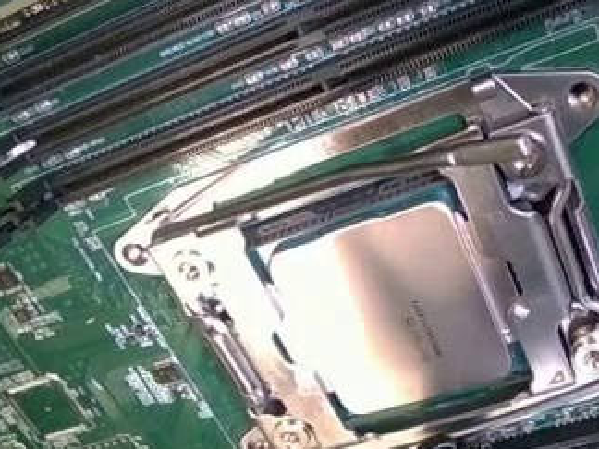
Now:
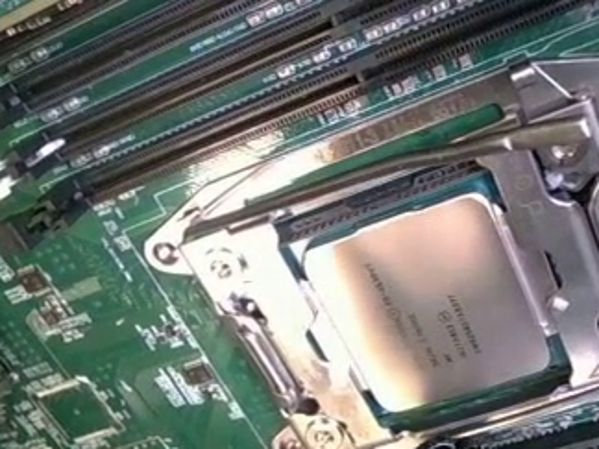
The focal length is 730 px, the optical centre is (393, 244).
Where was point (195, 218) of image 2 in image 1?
[163, 221]
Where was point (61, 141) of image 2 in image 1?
[32, 142]
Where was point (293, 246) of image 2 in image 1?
[260, 250]
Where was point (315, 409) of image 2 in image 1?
[282, 410]
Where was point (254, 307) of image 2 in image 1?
[221, 309]
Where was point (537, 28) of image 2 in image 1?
[499, 42]
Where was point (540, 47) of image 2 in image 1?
[503, 60]
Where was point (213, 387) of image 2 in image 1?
[182, 386]
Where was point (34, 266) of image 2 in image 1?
[5, 265]
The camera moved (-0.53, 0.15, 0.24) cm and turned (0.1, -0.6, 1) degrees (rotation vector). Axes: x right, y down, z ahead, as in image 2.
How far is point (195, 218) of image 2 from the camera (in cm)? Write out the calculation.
In image 1: (163, 221)
Lens distortion: small
Corrected for the turn = (163, 221) rotated by (-0.1, 0.6, -1) degrees = (171, 226)
Shift in x = 171 − 195 = -24 px
Pixels from centre = 171 − 393 = -222 px
Depth = (focal length × move right − pixels from centre × move ahead) / shift = (730 × (-0.53) − (-222) × 0.24) / (-24) = (-386.9 − (-53.28)) / (-24) = -333.62 / (-24) = 13.9 cm
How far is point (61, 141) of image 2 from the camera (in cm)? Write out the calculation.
In image 1: (32, 142)
Lens distortion: small
Corrected for the turn = (32, 142) rotated by (-0.1, 0.6, -1) degrees = (40, 150)
Shift in x = 40 − 61 = -21 px
Pixels from centre = 40 − 393 = -353 px
Depth = (focal length × move right − pixels from centre × move ahead) / shift = (730 × (-0.53) − (-353) × 0.24) / (-21) = (-386.9 − (-84.72)) / (-21) = -302.18 / (-21) = 14.4 cm
